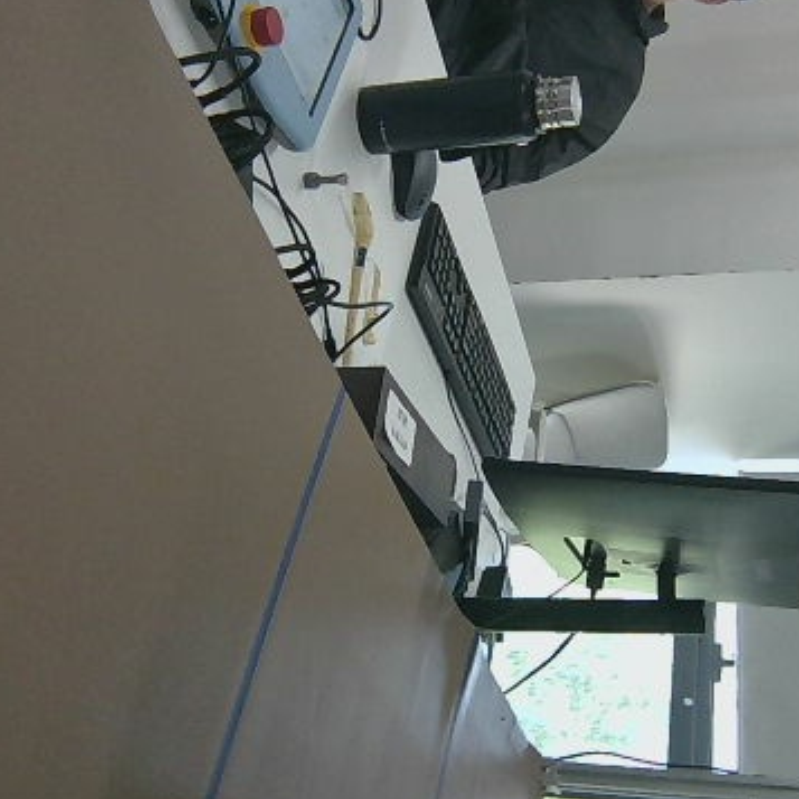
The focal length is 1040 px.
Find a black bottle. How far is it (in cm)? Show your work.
Position in the image: (502, 108)
Edges: (360, 122), (580, 100)
Span in pixels = sqrt((580 - 360)^2 + (122 - 100)^2) = 221 px
Physical span ≈ 22.8 cm
Depth = focal length * physical span / span in pixels = 1040 * 22.8 / 221 = 107.3 cm
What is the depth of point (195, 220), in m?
0.598
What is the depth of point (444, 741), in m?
1.009
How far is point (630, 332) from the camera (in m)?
2.509
